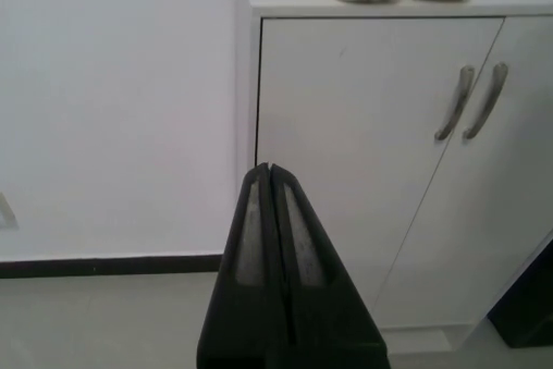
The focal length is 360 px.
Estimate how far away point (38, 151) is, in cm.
64.6
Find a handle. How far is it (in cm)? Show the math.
Position in the image: (467, 71)
Edges: (442, 139), (471, 66)
Size in pixels = sqrt((471 - 442)^2 + (139 - 66)^2) = 79 px
True size ≈ 7.9 cm
Distance from the camera = focal length * true size / size in pixels = 360 * 7.9 / 79 = 36.0 cm
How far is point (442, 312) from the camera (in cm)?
66.1
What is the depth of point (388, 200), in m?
0.455
